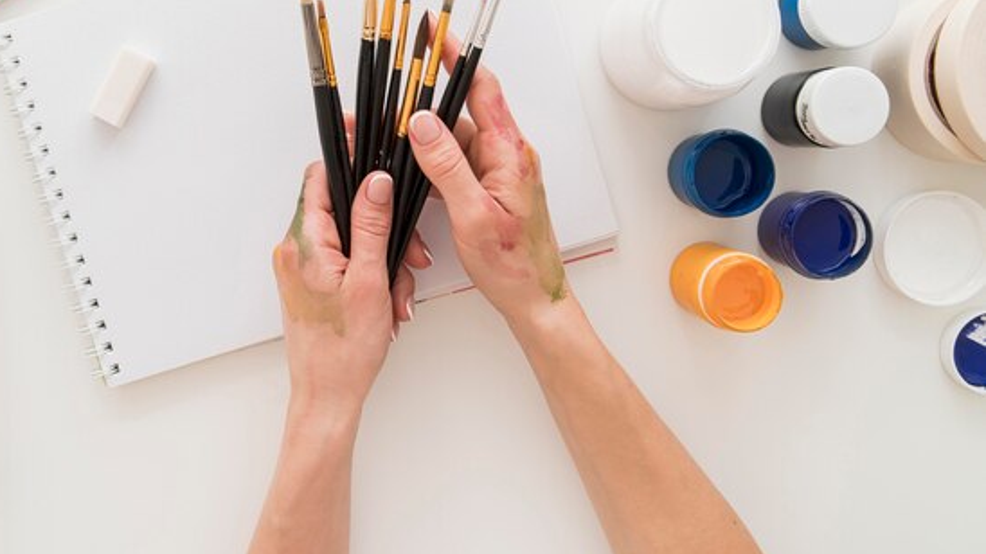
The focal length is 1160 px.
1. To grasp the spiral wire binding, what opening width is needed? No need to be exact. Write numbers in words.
One centimetre
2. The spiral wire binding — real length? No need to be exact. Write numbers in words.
Twenty-one centimetres
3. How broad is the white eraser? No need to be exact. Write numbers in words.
Two centimetres
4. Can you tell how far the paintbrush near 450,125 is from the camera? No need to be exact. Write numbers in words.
Sixty centimetres
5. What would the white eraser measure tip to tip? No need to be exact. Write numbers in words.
Four centimetres
